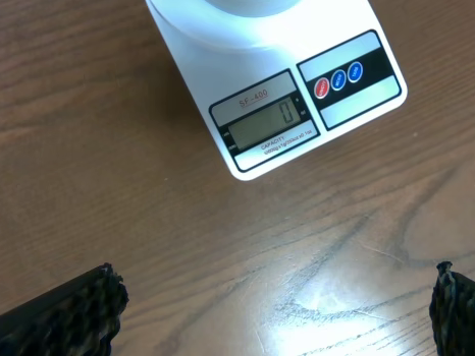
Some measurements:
The straight-line distance between the gripper tips and the scale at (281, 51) is 20 centimetres.
